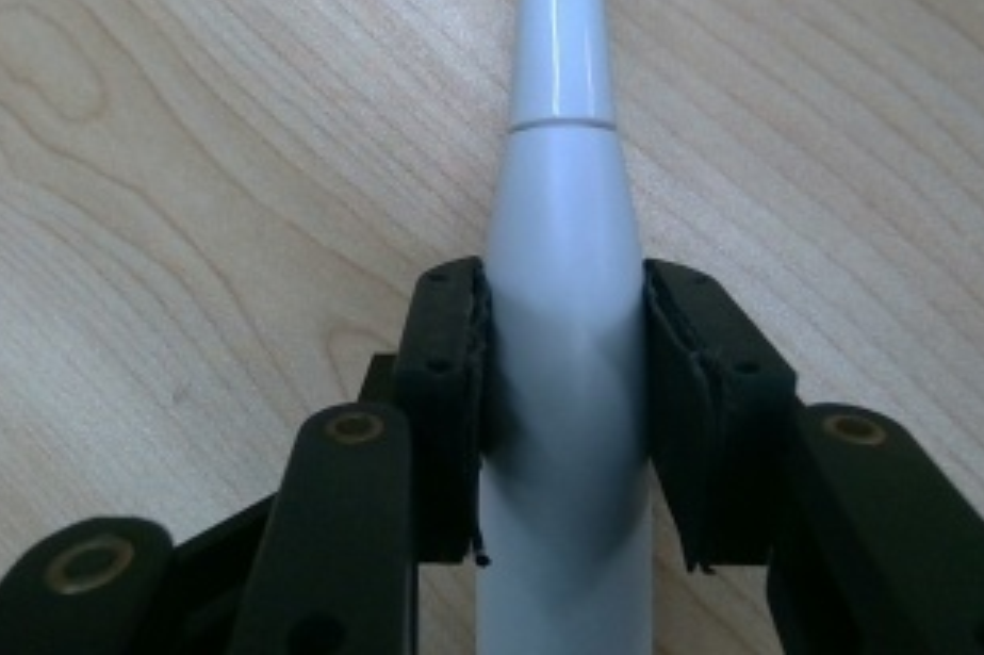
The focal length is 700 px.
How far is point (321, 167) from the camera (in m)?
0.114
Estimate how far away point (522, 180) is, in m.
0.087
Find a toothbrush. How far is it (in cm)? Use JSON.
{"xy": [560, 369], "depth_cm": 8.4}
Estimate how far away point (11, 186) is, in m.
0.116
